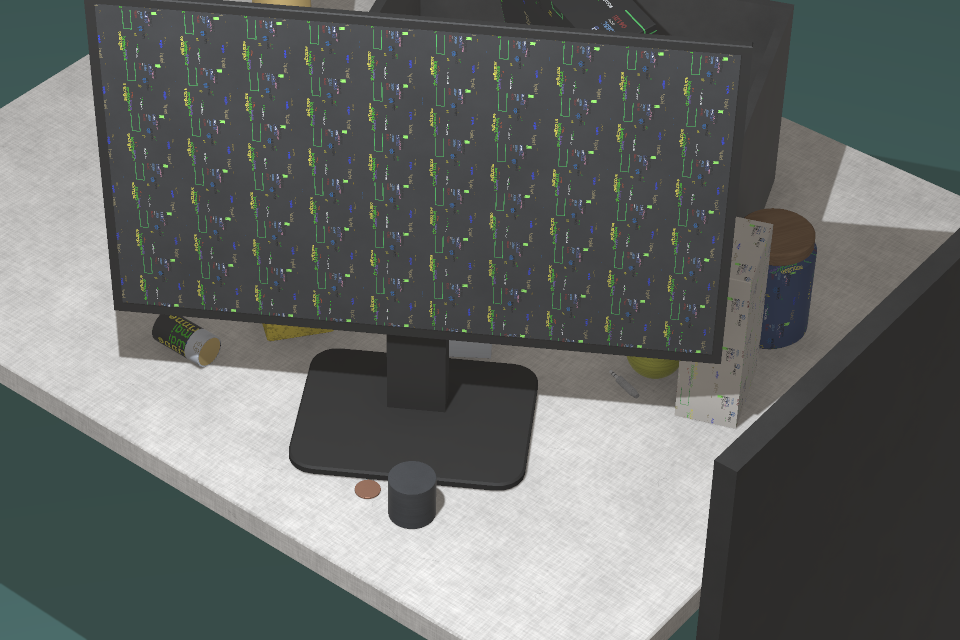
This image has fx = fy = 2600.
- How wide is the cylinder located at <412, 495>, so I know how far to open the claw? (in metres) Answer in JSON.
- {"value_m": 0.04}
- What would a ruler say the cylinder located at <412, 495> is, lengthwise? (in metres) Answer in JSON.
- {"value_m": 0.06}
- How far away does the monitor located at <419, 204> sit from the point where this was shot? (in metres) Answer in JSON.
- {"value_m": 2.27}
